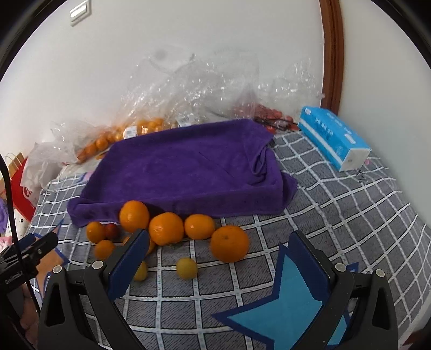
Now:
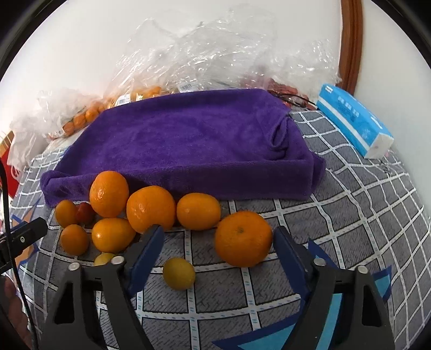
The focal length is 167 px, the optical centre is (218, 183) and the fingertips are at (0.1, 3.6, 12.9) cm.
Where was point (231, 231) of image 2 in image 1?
[219, 239]
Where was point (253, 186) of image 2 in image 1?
[237, 207]
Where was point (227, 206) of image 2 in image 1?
[219, 221]
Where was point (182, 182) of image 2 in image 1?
[187, 206]
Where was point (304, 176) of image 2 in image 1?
[275, 197]
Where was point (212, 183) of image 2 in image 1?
[208, 206]
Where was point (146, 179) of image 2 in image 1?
[161, 206]
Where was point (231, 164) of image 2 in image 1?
[220, 193]
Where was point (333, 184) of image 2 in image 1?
[303, 200]
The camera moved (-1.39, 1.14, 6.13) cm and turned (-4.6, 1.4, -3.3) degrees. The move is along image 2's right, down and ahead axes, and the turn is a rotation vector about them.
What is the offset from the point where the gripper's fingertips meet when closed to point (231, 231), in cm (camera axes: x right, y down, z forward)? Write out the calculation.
Same point in image 1: (219, 239)
Lens distortion: small
Corrected for the turn = (219, 239) rotated by (4.6, -1.4, 3.3) degrees = (212, 224)
Disparity in x = 212 - 231 = -19 px
Pixels from centre = 212 - 218 = -6 px
Depth = (focal length * move right - pixels from centre * move ahead) / disparity = (167 * (-1.39) - (-6) * 6.13) / (-19) = (-232.13 - (-36.78)) / (-19) = -195.35 / (-19) = 10.3 cm
Right of the camera = (x - centre x) * depth / focal length = (231 - 218) * 10.3 / 167 = 0.8 cm
Down from the camera = (y - centre y) * depth / focal length = (231 - 183) * 10.3 / 167 = 3.0 cm
From the fingertips = (right, down, depth) - fingertips = (0.8, 3.0, 10.3) - (0.1, 3.6, 12.9) = (0.7, -0.6, -2.6) cm
Between the fingers? maybe
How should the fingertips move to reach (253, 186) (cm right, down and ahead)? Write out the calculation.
Same point in image 1: (237, 207)
Lens distortion: small
Corrected for the turn = (237, 207) rotated by (4.6, -1.4, 3.3) degrees = (232, 194)
Disparity in x = 232 - 253 = -21 px
Pixels from centre = 232 - 218 = 14 px
Depth = (focal length * move right - pixels from centre * move ahead) / disparity = (167 * (-1.39) - 14 * 6.13) / (-21) = (-232.13 - 85.82) / (-21) = -317.95 / (-21) = 15.1 cm
Right of the camera = (x - centre x) * depth / focal length = (253 - 218) * 15.1 / 167 = 3.2 cm
Down from the camera = (y - centre y) * depth / focal length = (186 - 183) * 15.1 / 167 = 0.3 cm
From the fingertips = (right, down, depth) - fingertips = (3.2, 0.3, 15.1) - (0.1, 3.6, 12.9) = (3.1, -3.3, 2.2) cm
Between the fingers? no
